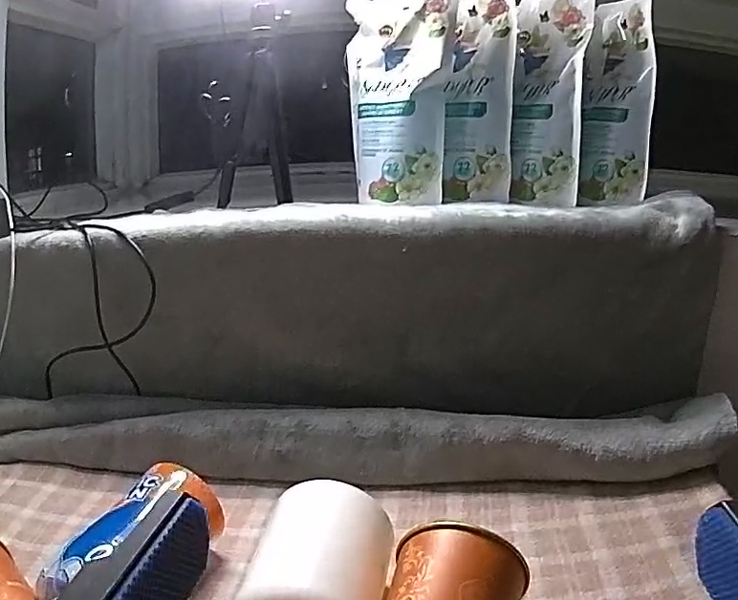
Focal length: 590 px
Let me know whether the spot at (454, 21) is farther from the camera than 1.1 m. Reply YES or NO.
NO

Please tell me the depth of the spot at (417, 126) as seen from the camera. Reply in plain English.
0.522 m, roughly.

Give the depth of the spot at (163, 217) relative to the camera. Reply in plain English.
It's 0.489 m away.

Which is the closer of the two, the spot at (469, 218) or the spot at (672, 10)? Reply in plain English.
The spot at (469, 218), it seems.

The spot at (74, 406) is less than 0.4 m from camera, true? Reply YES or NO.
NO

For the log: distance between the spot at (163, 217) and the spot at (672, 10)? Reply in plain English.
1.117 m

What depth would a depth sensor at the camera report for the spot at (628, 199)? Reply in plain English.
Approximately 0.527 m.

